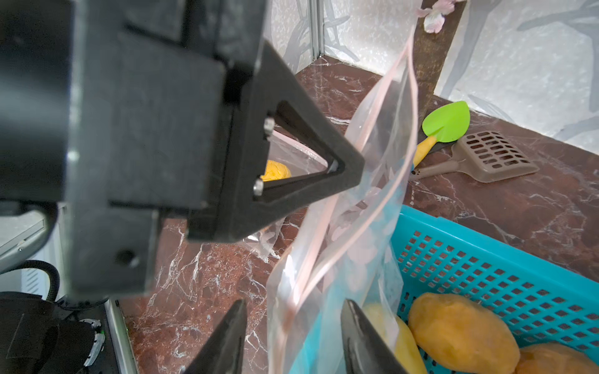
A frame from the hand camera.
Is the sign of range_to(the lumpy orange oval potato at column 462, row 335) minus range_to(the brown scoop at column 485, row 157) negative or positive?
Negative
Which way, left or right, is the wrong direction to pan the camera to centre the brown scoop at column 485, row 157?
Left
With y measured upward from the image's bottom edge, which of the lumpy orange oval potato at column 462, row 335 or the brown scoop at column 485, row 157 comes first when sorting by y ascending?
The lumpy orange oval potato
